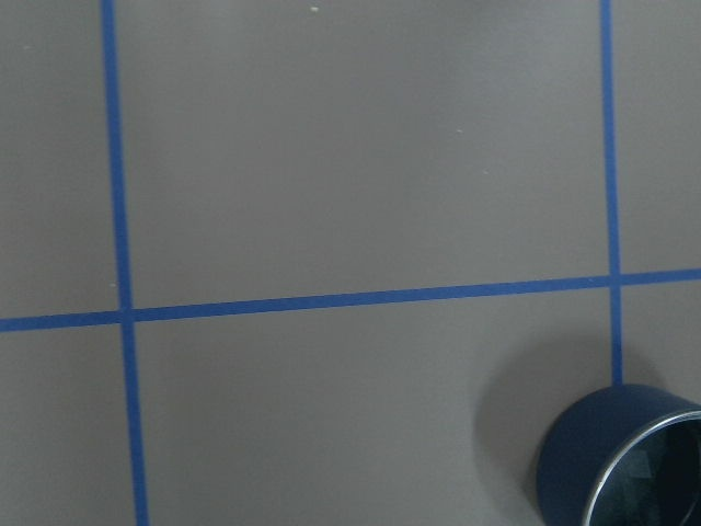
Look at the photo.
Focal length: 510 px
Estimate how far point (593,141) lies from point (214,231) in the physical scene.
About 0.321 meters

How long would a straight line from point (313,402) to point (300,458) be?
About 0.047 meters

How far does the camera sit from point (346,223)?
About 0.407 meters

Checking: how far is point (300,458) from my camera right now?
About 0.413 meters

How far is point (552,65) from me, looking through this camera?
About 0.419 meters

From the camera, how far is point (593,141)?
About 0.427 meters

